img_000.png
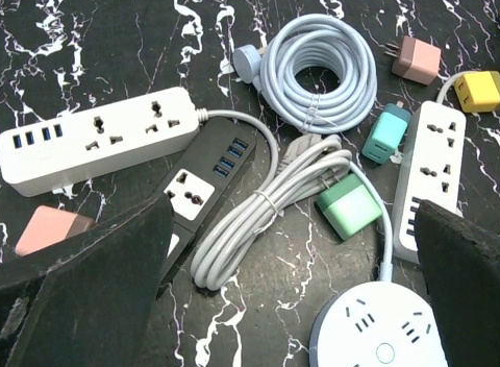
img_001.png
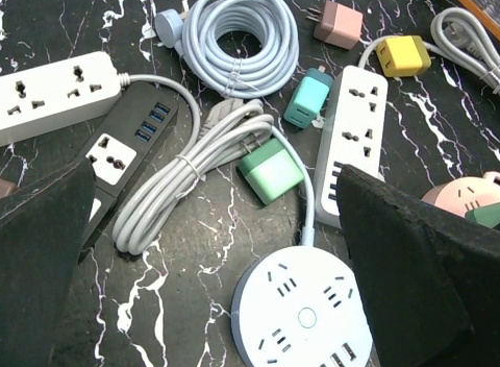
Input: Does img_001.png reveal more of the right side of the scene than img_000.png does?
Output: Yes.
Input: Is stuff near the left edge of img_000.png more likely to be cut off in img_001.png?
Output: Yes.
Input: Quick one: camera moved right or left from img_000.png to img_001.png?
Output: Right.
